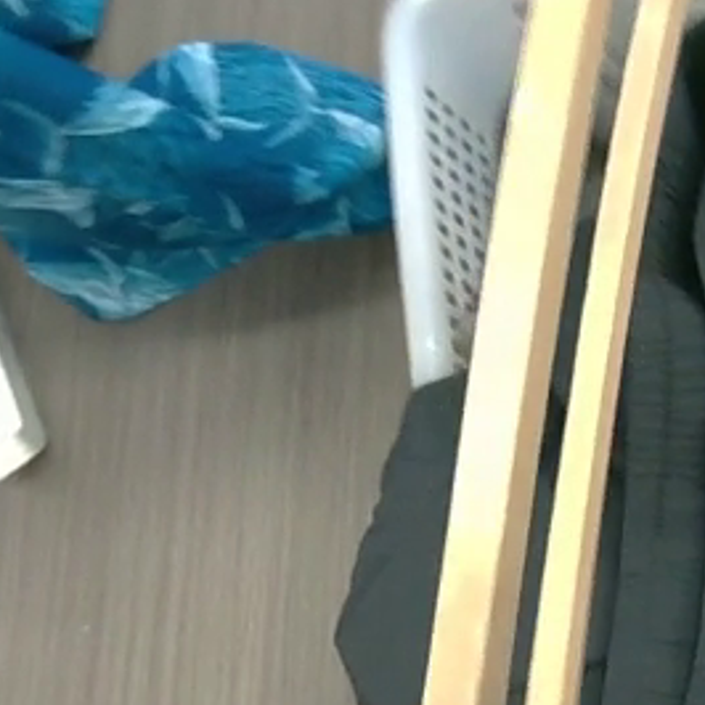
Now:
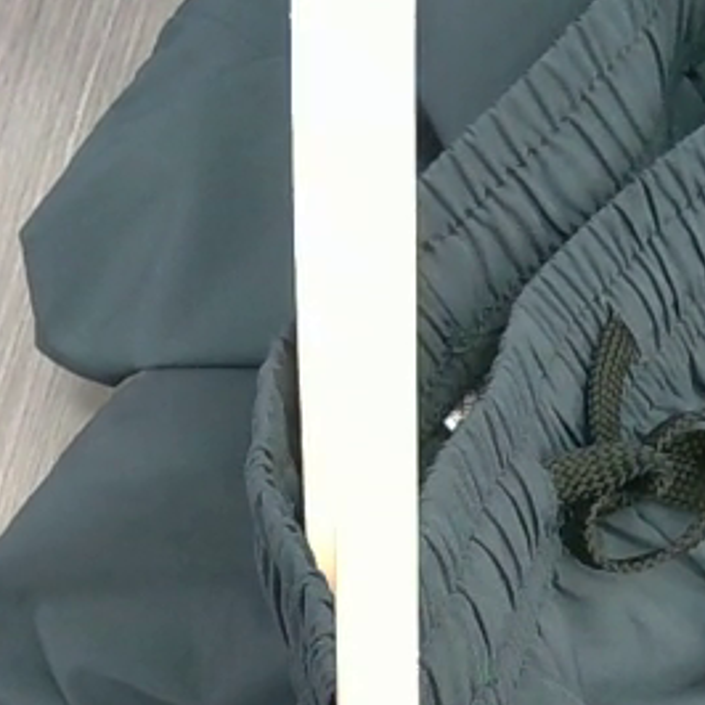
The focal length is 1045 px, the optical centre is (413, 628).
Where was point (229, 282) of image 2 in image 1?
hidden
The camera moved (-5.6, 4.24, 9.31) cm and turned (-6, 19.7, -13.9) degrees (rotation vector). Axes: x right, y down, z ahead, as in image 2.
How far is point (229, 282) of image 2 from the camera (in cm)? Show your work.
Same point in image 1: hidden, so can't triangulate
Estimated depth ≈ 26.5 cm
